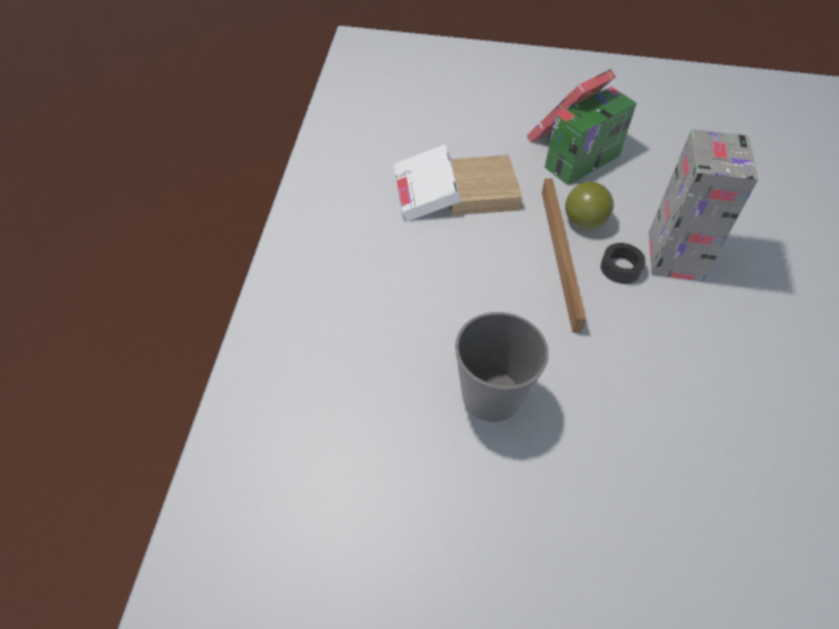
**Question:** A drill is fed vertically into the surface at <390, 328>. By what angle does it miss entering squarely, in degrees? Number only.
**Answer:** 0

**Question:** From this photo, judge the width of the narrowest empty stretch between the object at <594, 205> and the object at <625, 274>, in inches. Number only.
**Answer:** 1.1

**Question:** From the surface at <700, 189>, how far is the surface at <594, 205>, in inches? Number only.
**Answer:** 5.2

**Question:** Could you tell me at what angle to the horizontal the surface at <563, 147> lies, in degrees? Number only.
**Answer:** 90

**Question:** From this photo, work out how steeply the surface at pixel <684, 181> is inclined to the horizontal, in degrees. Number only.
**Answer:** 90

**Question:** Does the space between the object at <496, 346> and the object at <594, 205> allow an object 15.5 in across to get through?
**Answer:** no

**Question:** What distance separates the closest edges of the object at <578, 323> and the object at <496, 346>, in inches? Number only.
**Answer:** 3.4

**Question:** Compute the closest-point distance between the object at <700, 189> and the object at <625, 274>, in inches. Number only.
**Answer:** 0.4

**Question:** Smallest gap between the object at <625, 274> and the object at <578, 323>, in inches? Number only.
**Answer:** 1.5

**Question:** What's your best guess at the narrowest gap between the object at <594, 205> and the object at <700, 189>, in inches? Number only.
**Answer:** 1.9

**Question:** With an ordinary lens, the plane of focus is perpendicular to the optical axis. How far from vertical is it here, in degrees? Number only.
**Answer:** 52

